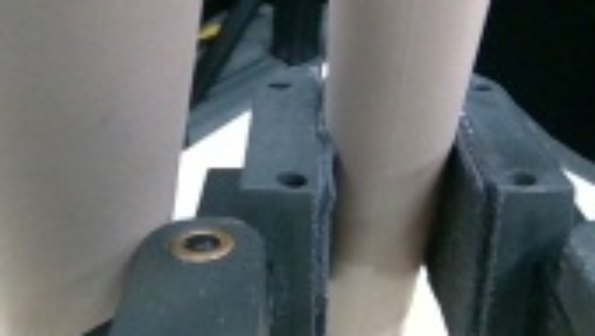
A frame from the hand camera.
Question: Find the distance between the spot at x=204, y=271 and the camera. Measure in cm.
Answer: 7.3 cm

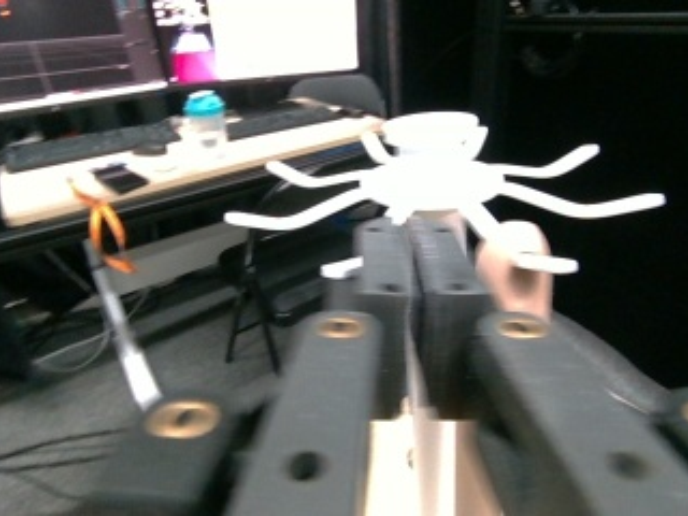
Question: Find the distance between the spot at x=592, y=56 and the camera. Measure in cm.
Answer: 114.8 cm

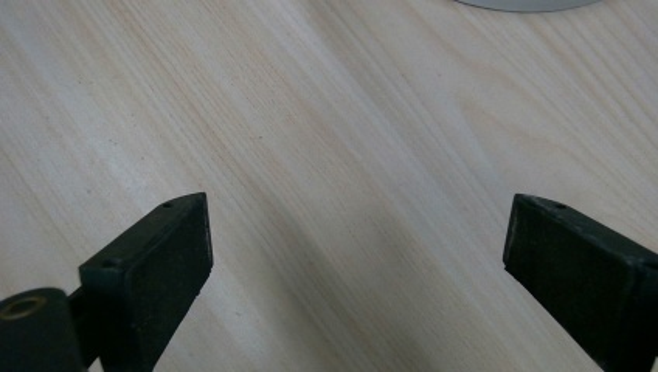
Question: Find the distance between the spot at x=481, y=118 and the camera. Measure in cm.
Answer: 14.5 cm

